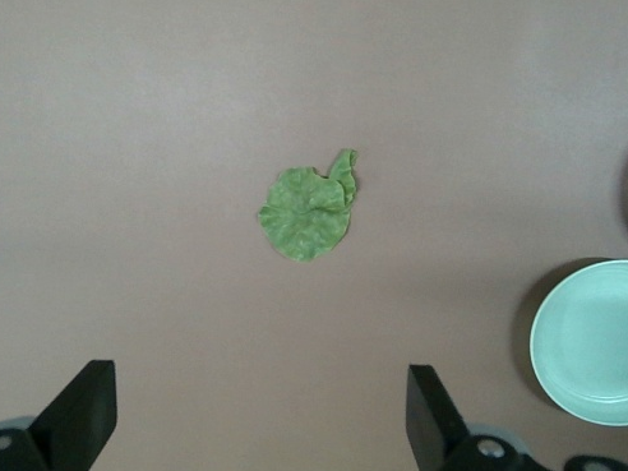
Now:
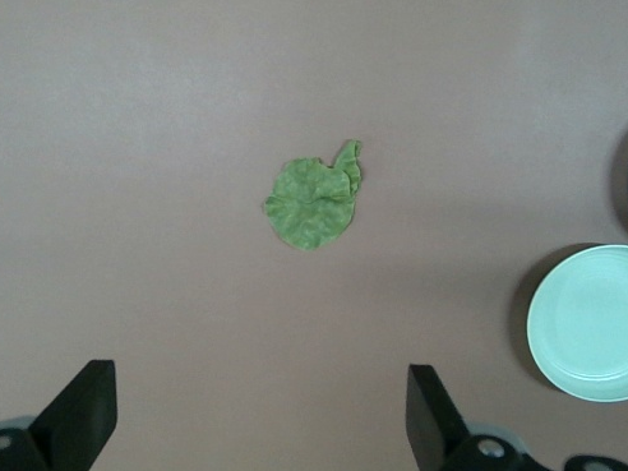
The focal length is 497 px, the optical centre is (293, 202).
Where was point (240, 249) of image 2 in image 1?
[234, 259]
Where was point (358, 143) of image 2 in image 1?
[353, 152]
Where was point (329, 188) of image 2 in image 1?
[324, 198]
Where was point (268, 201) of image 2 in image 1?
[262, 211]
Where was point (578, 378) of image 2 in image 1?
[584, 399]
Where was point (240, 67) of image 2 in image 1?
[234, 75]
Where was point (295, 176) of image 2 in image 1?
[289, 186]
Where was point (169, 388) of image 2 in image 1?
[163, 397]
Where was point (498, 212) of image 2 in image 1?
[500, 224]
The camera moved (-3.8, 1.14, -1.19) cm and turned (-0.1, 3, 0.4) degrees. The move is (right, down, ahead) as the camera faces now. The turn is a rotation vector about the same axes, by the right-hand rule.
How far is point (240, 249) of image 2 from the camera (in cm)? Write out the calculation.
Same point in image 1: (234, 259)
Lens distortion: small
Without the rotation = (234, 259) rotated by (0.1, -3, -0.4) degrees = (208, 259)
Parallax in x = 208 − 240 = -32 px
Pixels from centre = 208 − 293 = -85 px
Depth = (focal length × move right − pixels from centre × move ahead) / parallax = (497 × (-3.8) − (-85) × (-1.19)) / (-32) = (-1888.6 − 101.15) / (-32) = -1989.75 / (-32) = 62.2 cm
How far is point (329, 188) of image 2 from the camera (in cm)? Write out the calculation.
Same point in image 1: (324, 198)
Lens distortion: small
Without the rotation = (324, 198) rotated by (0.1, -3, -0.4) degrees = (298, 197)
Parallax in x = 298 − 329 = -31 px
Pixels from centre = 298 − 293 = 5 px
Depth = (focal length × move right − pixels from centre × move ahead) / parallax = (497 × (-3.8) − 5 × (-1.19)) / (-31) = (-1888.6 − (-5.95)) / (-31) = -1882.65 / (-31) = 60.7 cm
